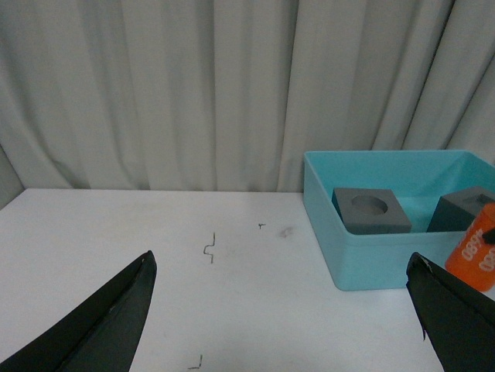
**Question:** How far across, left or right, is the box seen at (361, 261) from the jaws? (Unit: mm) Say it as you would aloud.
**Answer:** one hundred thirty millimetres to the right

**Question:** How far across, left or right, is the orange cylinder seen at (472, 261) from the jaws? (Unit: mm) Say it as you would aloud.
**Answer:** two hundred thirteen millimetres to the right

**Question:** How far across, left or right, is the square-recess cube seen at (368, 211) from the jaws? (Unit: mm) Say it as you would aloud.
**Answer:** one hundred sixty-three millimetres to the right

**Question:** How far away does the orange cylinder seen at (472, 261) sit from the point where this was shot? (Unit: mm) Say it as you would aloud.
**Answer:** three hundred millimetres

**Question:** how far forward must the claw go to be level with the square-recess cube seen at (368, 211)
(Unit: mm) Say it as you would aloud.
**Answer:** two hundred eighty-five millimetres

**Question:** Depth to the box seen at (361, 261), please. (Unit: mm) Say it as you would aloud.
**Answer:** three hundred seventy-two millimetres

